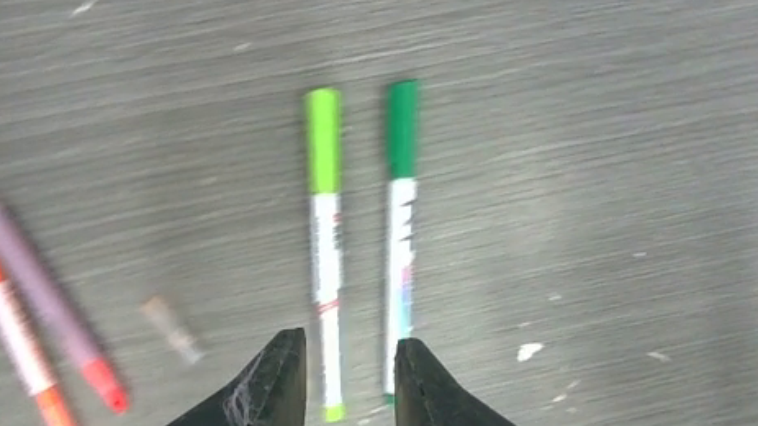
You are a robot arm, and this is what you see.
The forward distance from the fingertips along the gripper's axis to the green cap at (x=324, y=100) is 134 millimeters.
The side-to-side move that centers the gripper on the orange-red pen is 142 millimeters left.
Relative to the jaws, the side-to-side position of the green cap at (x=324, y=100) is 10 millimeters left.
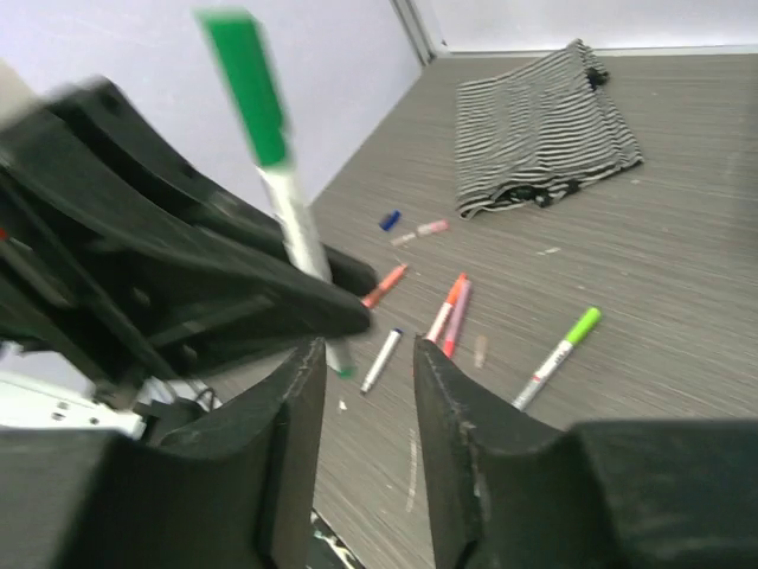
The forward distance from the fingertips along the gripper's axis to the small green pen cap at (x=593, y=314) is 182 millimeters.
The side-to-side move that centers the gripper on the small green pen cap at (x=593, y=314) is 212 millimeters right.
